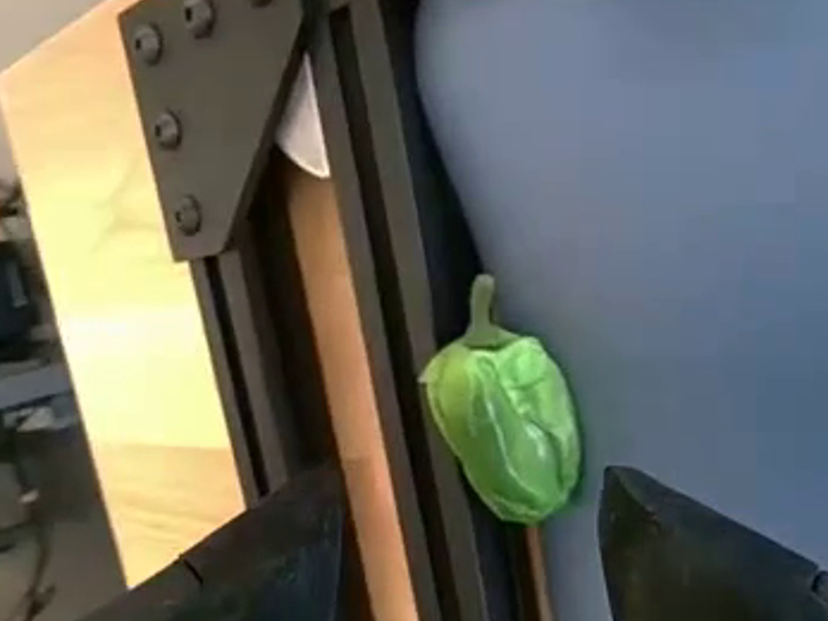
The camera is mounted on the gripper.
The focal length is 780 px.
[INFO] the small green plastic toy pepper at (502,423) maximum length: 37 mm.
[INFO] required jaw opening for the small green plastic toy pepper at (502,423): 24 mm.
[INFO] camera range to the small green plastic toy pepper at (502,423): 136 mm.
